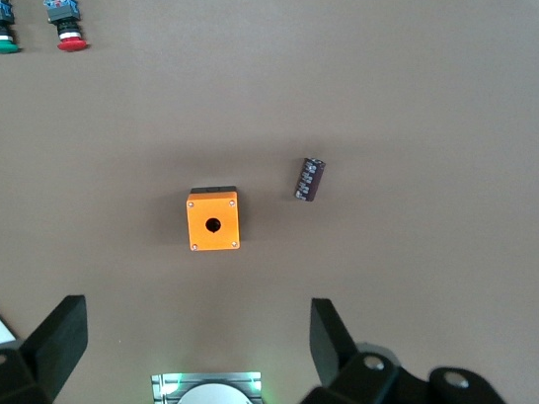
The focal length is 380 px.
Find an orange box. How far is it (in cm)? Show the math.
Pixel: (210, 205)
Edge pixels: (188, 220), (237, 217)
Apparent size = √((237 − 188)² + (220 − 217)²) = 49 px
Actual size ≈ 7.1 cm
Distance = focal length × actual size ÷ apparent size = 380 × 7.1 ÷ 49 = 55.1 cm
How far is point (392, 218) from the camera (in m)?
0.613
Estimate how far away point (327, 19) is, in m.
0.539
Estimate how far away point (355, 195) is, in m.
0.603
